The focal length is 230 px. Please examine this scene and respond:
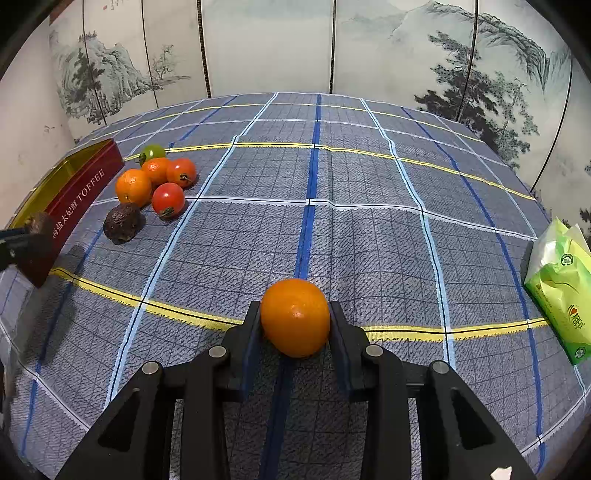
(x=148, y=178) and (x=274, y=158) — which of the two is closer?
(x=148, y=178)

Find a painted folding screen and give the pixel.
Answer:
(266, 44)

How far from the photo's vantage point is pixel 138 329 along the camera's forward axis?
0.383ft

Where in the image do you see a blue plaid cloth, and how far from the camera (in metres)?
(369, 229), 0.167 metres

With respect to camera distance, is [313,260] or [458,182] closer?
[313,260]

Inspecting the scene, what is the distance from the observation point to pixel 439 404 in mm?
46

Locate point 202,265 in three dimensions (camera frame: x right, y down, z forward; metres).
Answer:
(-0.064, 0.011, 0.149)

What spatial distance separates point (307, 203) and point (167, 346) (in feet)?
0.49

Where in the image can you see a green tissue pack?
[562, 288]

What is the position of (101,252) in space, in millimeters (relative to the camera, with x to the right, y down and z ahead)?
(-179, 2, 156)

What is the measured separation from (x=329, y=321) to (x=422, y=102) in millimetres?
874

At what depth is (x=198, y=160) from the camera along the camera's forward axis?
244 millimetres

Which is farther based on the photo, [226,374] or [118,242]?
[118,242]

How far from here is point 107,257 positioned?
153 millimetres

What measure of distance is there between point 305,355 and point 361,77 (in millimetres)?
886

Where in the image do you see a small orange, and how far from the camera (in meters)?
(294,316), 0.095 meters

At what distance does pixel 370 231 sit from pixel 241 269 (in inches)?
3.86

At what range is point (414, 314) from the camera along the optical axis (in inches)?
4.86

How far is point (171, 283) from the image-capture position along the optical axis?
14.0cm

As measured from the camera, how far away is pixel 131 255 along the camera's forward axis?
15.5 cm

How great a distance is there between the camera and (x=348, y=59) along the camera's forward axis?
1.901ft
